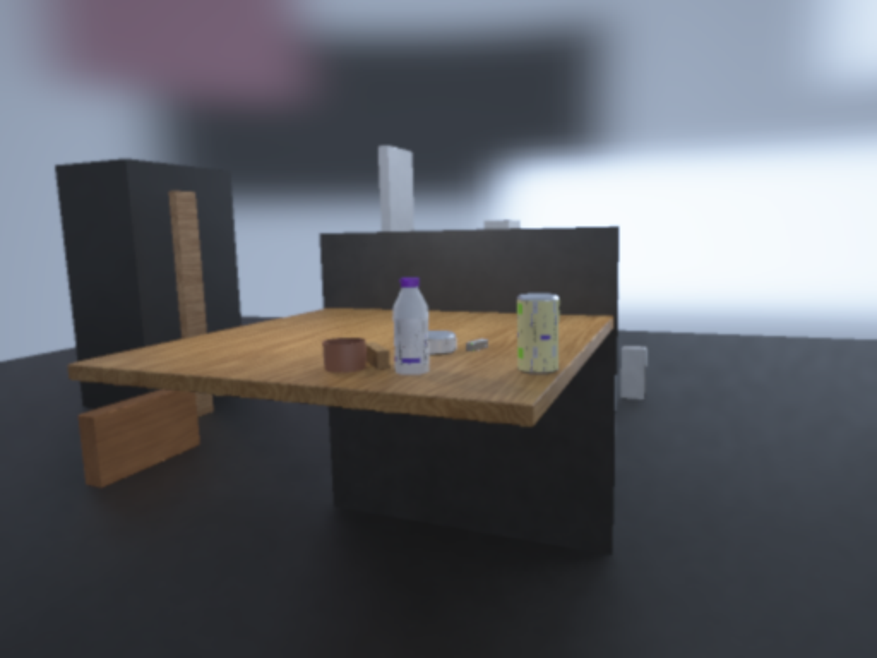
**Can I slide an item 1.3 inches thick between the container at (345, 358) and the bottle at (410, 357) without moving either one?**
yes

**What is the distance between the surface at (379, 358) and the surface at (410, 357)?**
2.6 inches

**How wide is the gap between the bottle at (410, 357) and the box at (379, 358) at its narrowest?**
0.5 inches

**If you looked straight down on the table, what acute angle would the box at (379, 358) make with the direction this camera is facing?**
21 degrees

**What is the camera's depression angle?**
9 degrees

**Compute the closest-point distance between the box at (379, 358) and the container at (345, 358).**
0.4 inches

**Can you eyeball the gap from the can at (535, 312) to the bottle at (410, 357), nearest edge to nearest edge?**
5.7 inches

